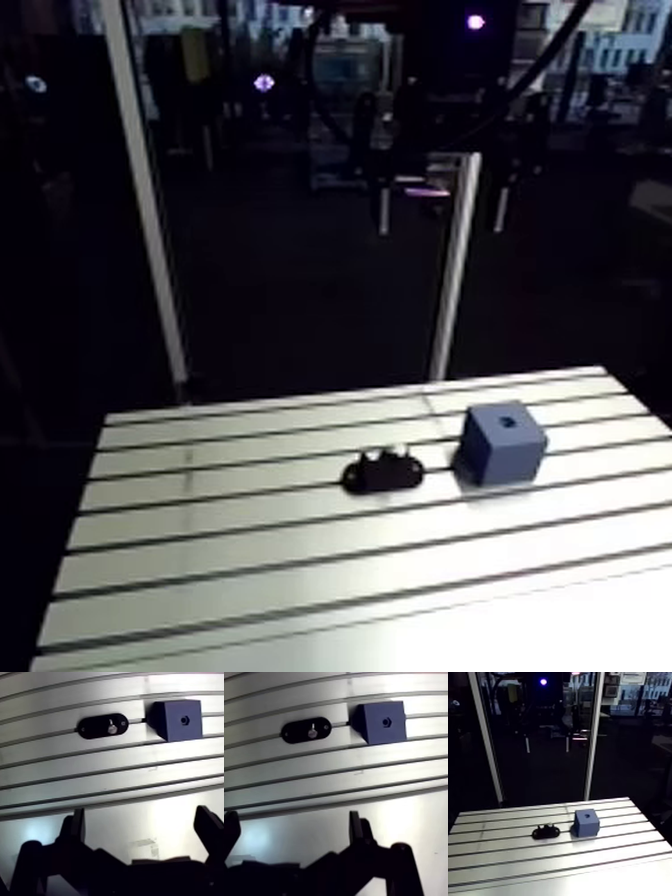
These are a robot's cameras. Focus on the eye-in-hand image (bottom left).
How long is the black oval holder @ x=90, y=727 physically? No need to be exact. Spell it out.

eleven centimetres

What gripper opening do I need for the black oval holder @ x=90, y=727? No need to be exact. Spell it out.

five centimetres

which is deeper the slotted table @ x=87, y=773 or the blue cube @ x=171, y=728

the slotted table

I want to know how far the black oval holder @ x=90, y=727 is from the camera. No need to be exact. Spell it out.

forty-five centimetres

